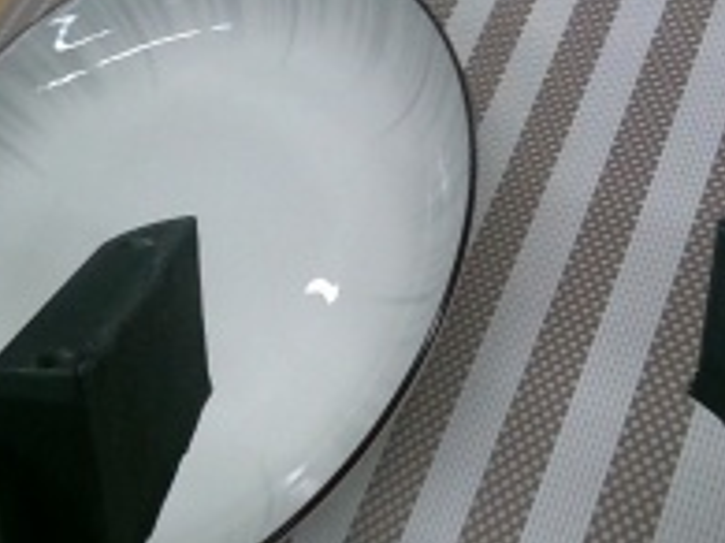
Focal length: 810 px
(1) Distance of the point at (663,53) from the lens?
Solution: 18.8 cm
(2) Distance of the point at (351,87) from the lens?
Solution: 21.5 cm
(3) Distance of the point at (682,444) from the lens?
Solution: 15.2 cm
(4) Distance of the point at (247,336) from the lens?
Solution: 20.2 cm
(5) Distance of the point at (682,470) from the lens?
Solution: 15.0 cm
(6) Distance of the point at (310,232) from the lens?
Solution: 20.9 cm
